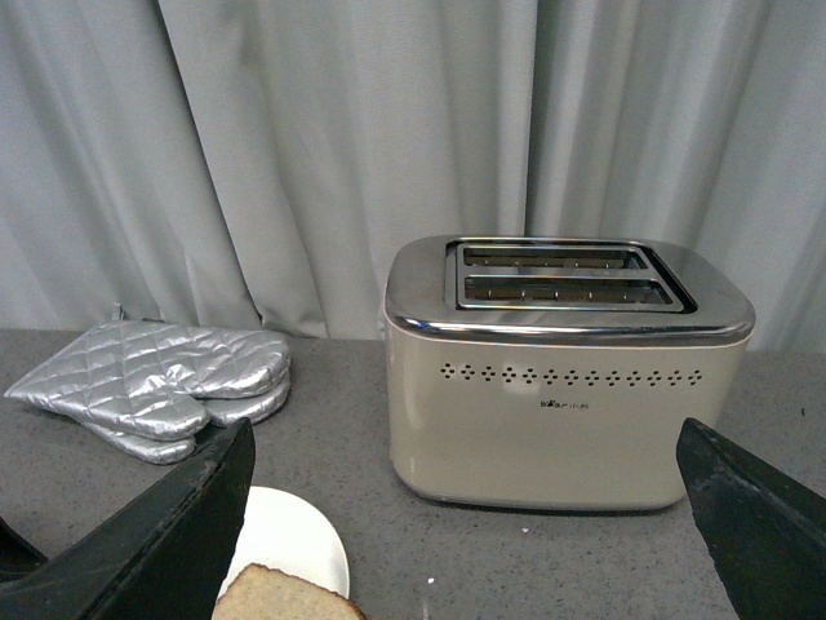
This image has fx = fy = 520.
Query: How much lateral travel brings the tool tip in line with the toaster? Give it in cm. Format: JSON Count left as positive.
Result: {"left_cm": -8}
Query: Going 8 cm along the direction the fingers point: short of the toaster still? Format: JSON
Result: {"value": true}
